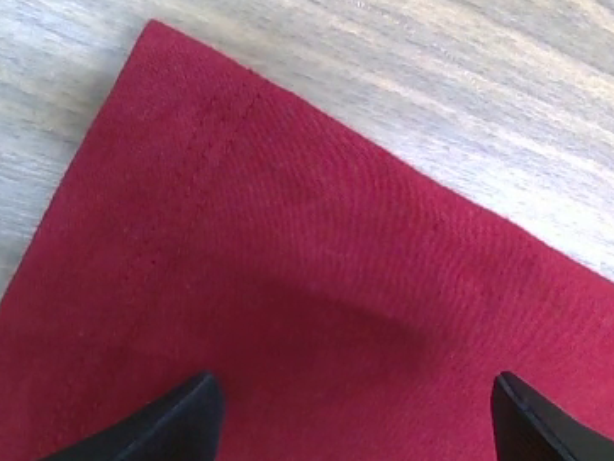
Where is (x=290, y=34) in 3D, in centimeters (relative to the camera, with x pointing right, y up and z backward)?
(-0.3, 4.1, -14.7)

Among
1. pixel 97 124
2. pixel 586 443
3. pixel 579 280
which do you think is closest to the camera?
pixel 586 443

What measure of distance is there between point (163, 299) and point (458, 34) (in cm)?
8.9

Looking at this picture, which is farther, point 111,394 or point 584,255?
point 584,255

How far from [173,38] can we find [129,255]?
0.04m

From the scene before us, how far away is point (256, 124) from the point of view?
14.4cm

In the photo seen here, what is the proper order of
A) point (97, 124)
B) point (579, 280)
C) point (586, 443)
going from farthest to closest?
point (579, 280)
point (97, 124)
point (586, 443)

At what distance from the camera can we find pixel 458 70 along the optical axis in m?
0.16

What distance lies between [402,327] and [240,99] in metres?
0.06

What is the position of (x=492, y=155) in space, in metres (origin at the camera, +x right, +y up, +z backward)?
(0.045, 0.018, -0.160)

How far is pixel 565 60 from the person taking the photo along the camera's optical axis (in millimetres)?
161

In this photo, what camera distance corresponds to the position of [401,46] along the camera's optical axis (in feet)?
0.50

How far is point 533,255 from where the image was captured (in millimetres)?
164

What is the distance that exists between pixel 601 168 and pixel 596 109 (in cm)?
1.5

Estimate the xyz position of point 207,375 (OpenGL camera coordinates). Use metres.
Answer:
(-0.021, -0.032, -0.145)

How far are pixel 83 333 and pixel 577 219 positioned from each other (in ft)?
0.40

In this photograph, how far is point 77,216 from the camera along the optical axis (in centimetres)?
14.0

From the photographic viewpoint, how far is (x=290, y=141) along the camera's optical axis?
146mm

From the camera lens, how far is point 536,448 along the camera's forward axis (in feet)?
0.33

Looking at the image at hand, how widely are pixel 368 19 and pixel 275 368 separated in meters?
0.08

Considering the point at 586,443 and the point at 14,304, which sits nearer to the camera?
the point at 586,443

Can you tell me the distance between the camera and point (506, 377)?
137 mm

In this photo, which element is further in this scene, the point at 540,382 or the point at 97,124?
the point at 540,382
